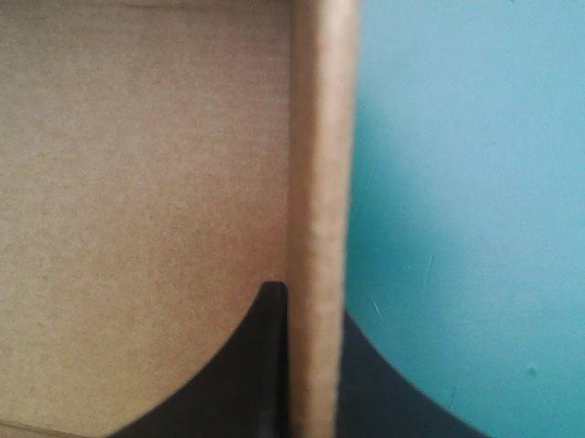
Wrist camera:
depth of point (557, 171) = 0.206 metres
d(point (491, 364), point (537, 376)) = 0.020 metres
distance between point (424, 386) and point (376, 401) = 0.170 metres
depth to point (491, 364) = 0.213 metres
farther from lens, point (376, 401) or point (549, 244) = point (549, 244)
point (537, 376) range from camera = 0.210 metres
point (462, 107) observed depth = 0.212 metres
